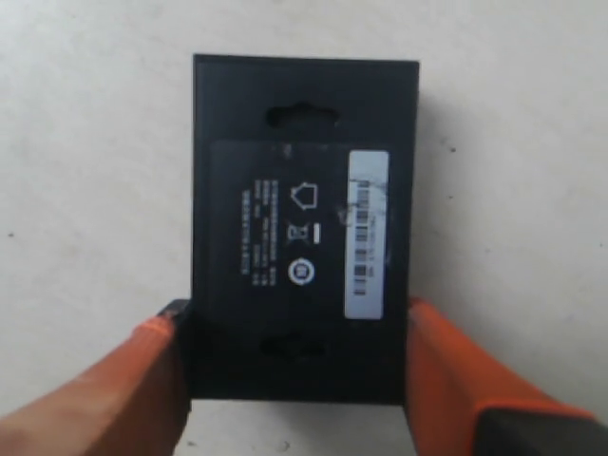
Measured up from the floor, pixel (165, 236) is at 0 millimetres.
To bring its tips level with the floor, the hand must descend 20 millimetres.
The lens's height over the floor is 134 millimetres.
